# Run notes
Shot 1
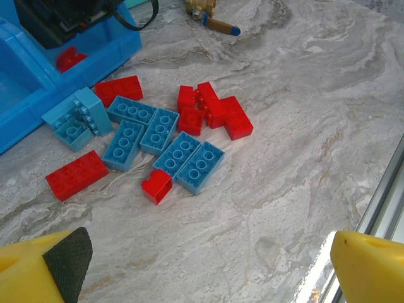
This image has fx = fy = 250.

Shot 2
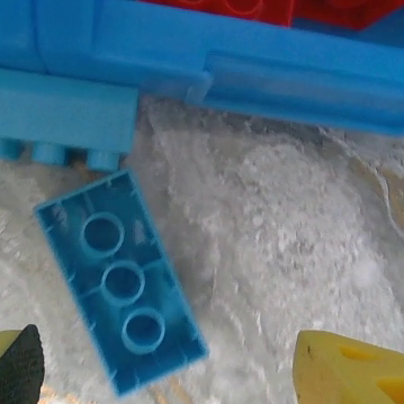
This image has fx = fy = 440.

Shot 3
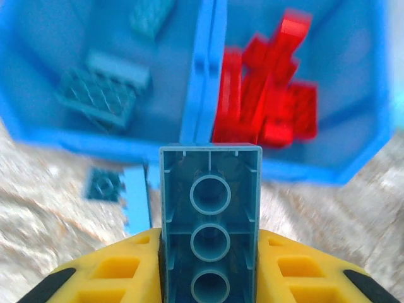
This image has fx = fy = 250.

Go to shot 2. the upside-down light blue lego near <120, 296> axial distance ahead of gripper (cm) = 3.8
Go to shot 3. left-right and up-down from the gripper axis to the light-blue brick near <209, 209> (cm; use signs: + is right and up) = 0.0, 2.1
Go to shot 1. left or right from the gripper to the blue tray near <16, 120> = left
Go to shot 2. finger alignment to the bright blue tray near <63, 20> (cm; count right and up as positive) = -2.2, 6.4
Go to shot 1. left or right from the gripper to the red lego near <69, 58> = left
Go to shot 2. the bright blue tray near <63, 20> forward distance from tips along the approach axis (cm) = 3.2
